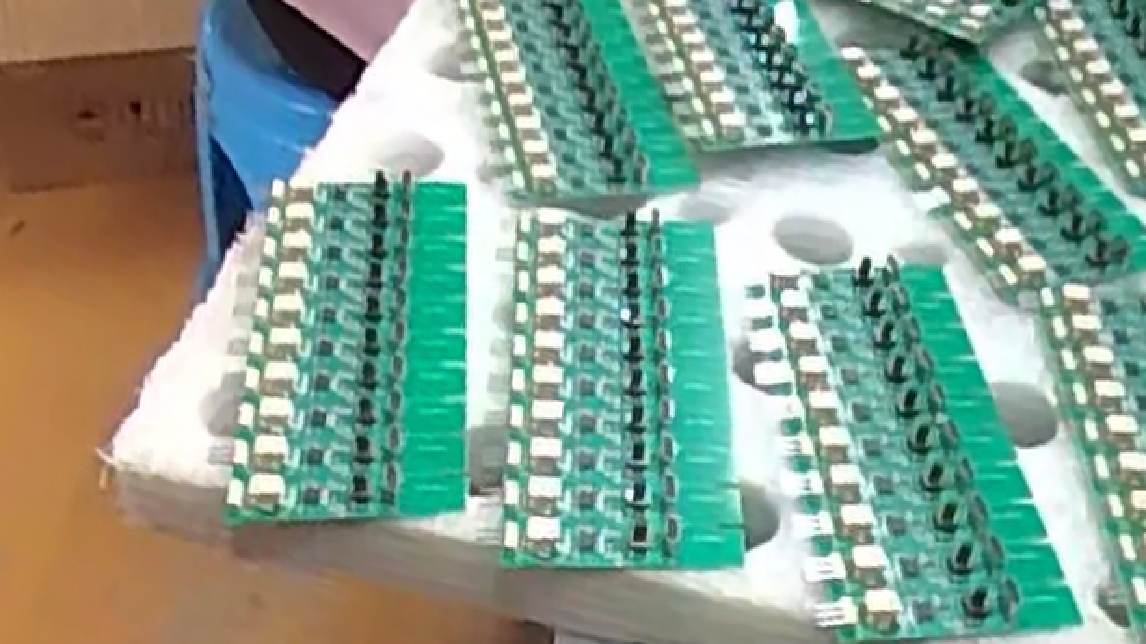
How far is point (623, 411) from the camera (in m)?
0.400
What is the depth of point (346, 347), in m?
0.409
